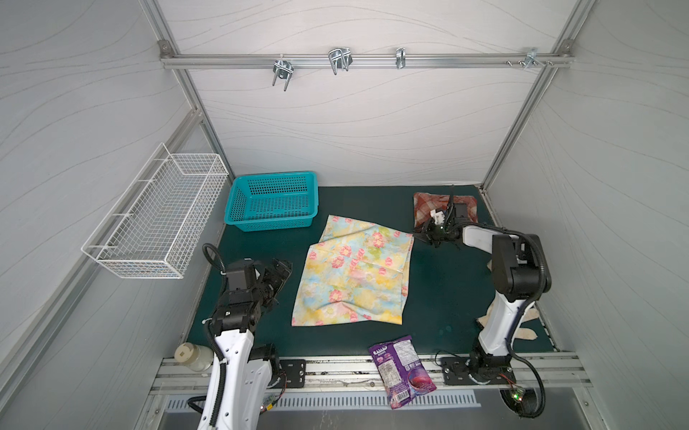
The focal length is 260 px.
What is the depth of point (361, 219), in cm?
109.2
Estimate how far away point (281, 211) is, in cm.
115.0
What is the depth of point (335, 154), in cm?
112.4
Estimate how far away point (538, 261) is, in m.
0.493
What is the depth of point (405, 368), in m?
0.740
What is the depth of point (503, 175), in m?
1.168
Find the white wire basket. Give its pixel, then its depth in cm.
(157, 226), 70.1 cm
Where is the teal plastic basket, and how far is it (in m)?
(286, 200), 1.188 m
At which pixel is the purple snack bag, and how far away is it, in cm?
(404, 375), 72.5 cm
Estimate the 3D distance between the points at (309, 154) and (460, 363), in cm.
92.2
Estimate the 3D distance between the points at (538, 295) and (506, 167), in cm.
78.4
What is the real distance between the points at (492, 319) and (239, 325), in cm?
57.5
